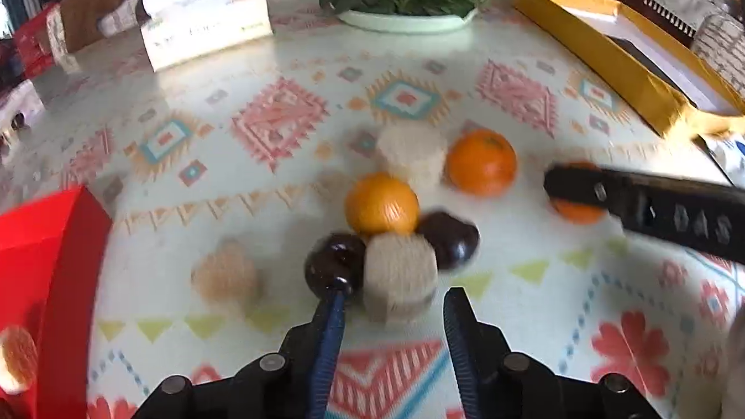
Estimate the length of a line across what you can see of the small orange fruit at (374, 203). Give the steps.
Actual size ≈ 3.1 cm
Edges: (345, 205), (418, 202)
Size in pixels = sqrt((418 - 345)^2 + (205 - 202)^2) = 73 px
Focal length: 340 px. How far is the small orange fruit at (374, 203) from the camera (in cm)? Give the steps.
Distance from the camera = focal length * actual size / size in pixels = 340 * 3.1 / 73 = 14.4 cm
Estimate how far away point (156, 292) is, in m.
0.14
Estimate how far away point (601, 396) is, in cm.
5.9
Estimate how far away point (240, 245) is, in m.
0.16
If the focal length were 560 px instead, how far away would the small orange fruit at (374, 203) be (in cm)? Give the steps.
Distance from the camera = focal length * actual size / size in pixels = 560 * 3.1 / 73 = 23.8 cm
